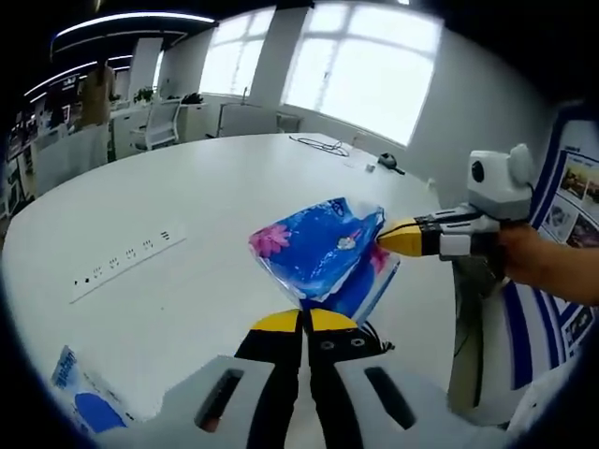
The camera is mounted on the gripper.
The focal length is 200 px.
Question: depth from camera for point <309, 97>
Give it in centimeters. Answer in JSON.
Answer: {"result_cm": 217.5}

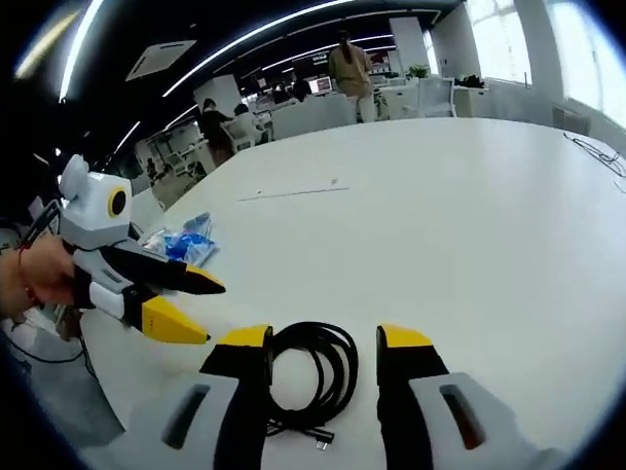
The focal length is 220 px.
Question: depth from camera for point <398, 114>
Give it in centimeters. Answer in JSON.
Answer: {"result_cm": 237.7}

